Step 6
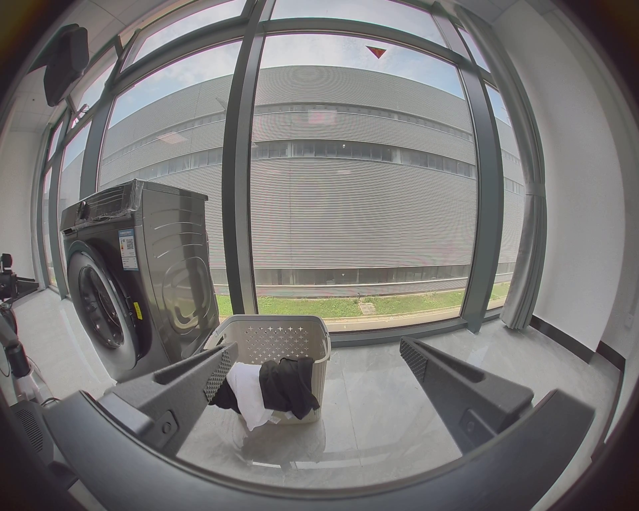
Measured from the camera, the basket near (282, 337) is 64.4 cm away.
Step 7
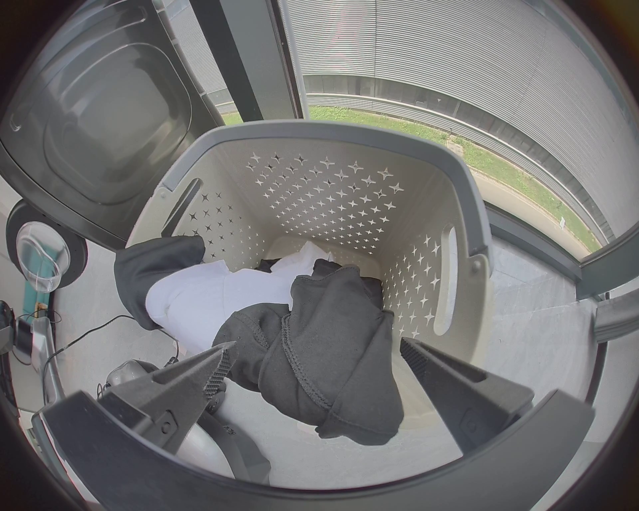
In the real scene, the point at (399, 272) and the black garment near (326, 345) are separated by 21.7 cm, point to point.
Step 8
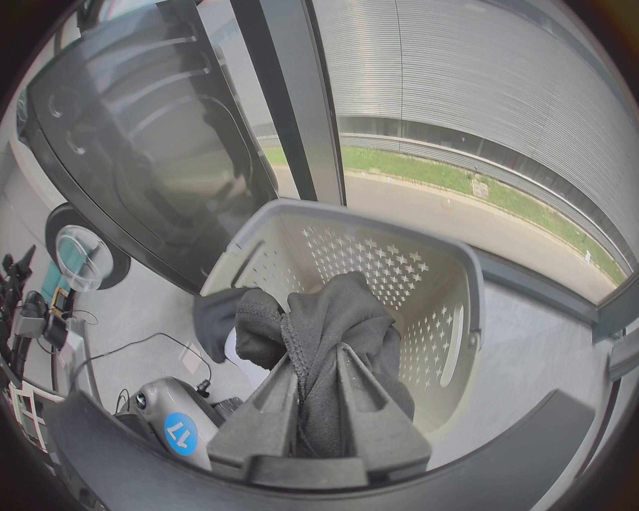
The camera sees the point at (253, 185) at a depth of 44.4 cm.
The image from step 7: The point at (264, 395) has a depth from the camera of 10.2 cm.
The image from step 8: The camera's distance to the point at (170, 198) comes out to 25.5 cm.
